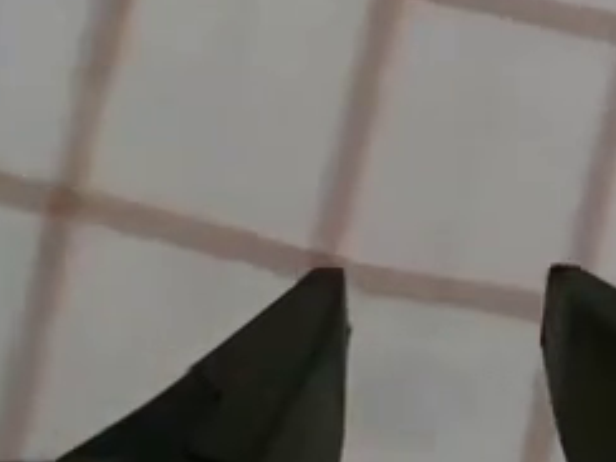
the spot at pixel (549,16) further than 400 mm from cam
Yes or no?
No
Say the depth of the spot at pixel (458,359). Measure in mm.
183 mm
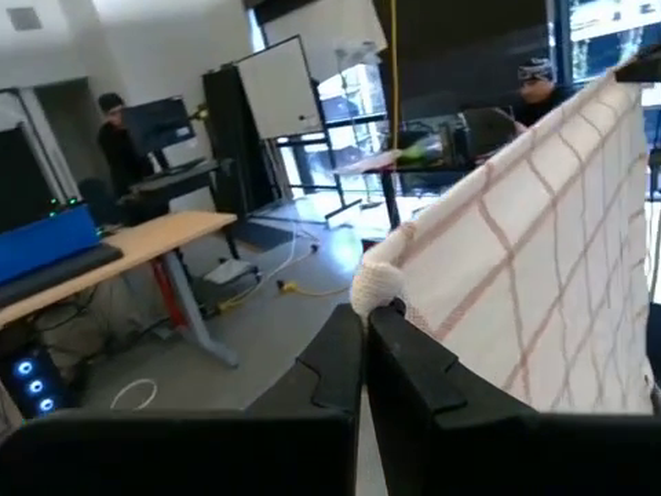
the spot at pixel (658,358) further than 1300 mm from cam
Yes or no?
No
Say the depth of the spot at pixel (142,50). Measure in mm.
4265 mm
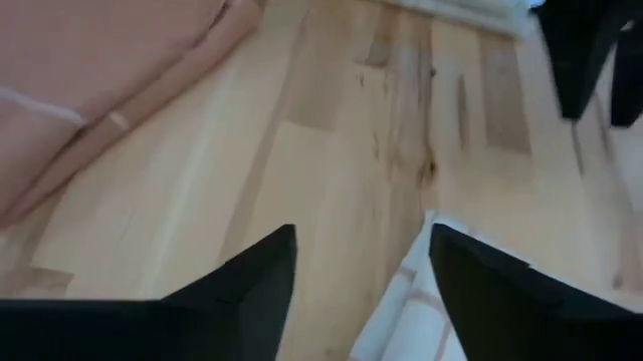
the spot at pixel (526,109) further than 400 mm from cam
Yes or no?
No
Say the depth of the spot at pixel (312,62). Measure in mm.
283 mm
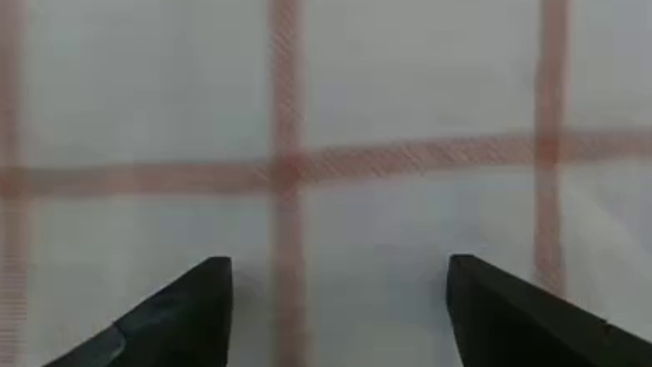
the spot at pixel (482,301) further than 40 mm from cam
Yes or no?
Yes
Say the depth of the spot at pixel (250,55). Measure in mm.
114 mm
